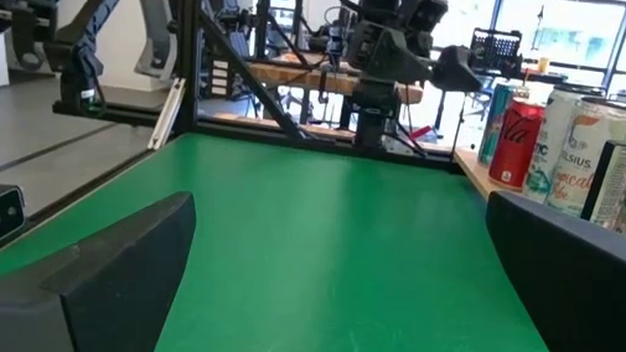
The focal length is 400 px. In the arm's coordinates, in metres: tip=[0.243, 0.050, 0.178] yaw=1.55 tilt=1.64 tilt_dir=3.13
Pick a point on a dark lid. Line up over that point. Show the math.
Dark lid: pixel (625, 107)
Where the gripper would land: below the image
Gap right in the image ~ 0.317 m
Gap up in the image ~ 0.317 m
Image right, in the arm's axes = (cos(yaw), sin(yaw)) = (cos(1.55), sin(1.55)) = (0.021, 1.000)
Image up, in the arm's axes = (-sin(yaw), cos(yaw)) = (-1.000, 0.021)
Move = gap right * image right + gap up * image up = 0.317 * (0.021, 1.000) + 0.317 * (-1.000, 0.021) = (-0.310, 0.324) m
Target = tip + move = (0.243, 0.050) + (-0.310, 0.324) = (-0.067, 0.374) m
Length of the move = sqrt((-0.310)**2 + 0.324**2) = 0.448 m
Lined up before moving (within 0.02 m)? 0.448 >= 0.02, so no
